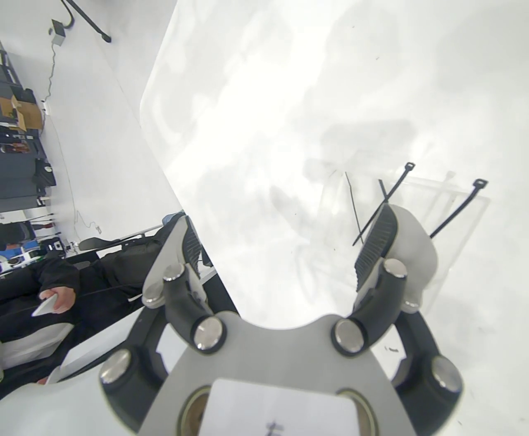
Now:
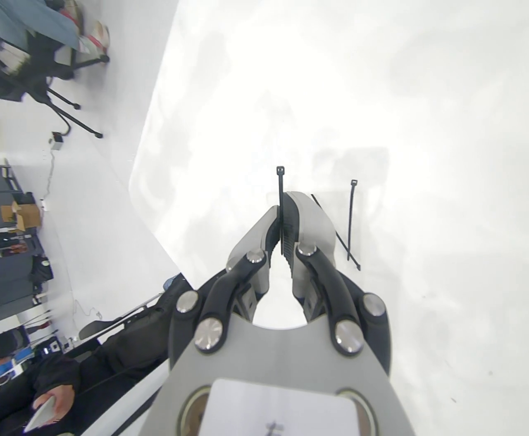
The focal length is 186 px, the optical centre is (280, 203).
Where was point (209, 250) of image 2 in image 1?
[224, 206]
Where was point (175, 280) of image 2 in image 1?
[174, 218]
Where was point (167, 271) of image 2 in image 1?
[169, 206]
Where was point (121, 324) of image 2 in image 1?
[119, 245]
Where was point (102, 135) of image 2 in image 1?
[111, 39]
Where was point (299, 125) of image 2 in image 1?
[398, 72]
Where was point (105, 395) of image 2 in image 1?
[100, 303]
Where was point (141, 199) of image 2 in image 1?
[153, 127]
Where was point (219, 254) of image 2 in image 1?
[237, 213]
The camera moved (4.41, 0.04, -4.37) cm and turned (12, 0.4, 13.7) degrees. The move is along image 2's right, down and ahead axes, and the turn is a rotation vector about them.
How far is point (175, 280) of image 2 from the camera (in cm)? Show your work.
Match in image 1: (174, 218)
Lens distortion: small
Without the rotation = (174, 218) rotated by (-12, -0.4, -13.7) degrees = (178, 285)
Shift in y = 285 - 280 = 5 px, too small to triangulate
Depth by eye ≈ 96.6 cm
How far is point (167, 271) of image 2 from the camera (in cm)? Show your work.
Match in image 1: (169, 206)
Lens distortion: small
Without the rotation = (169, 206) rotated by (-12, -0.4, -13.7) degrees = (171, 273)
Shift in x = 171 - 167 = 4 px, too small to triangulate
Depth by eye ≈ 163.7 cm
